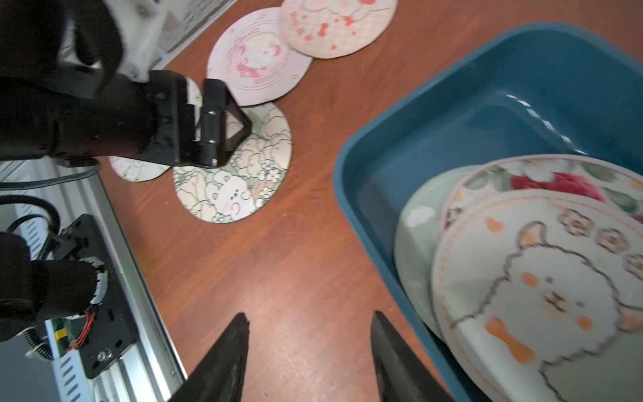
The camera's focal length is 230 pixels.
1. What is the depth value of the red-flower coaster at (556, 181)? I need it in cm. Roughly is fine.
Looks like 20 cm.
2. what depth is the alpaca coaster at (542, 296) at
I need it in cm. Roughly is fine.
It's about 17 cm away.
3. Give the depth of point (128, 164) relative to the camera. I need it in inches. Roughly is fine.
The camera is 13 in from point (128, 164).
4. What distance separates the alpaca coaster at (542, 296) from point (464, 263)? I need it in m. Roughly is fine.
About 0.05 m apart.
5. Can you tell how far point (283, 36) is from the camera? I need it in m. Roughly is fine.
It's roughly 0.34 m from the lens.
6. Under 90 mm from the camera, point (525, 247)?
no
